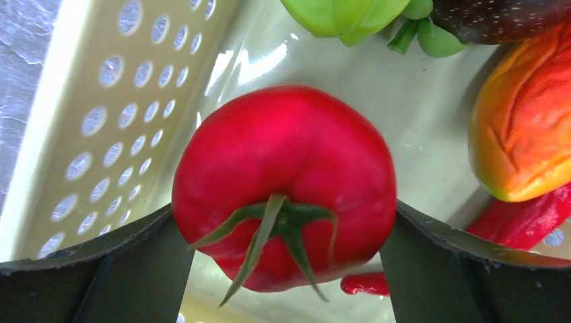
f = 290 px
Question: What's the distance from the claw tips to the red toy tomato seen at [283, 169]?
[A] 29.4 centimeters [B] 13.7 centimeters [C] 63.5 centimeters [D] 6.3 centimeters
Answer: D

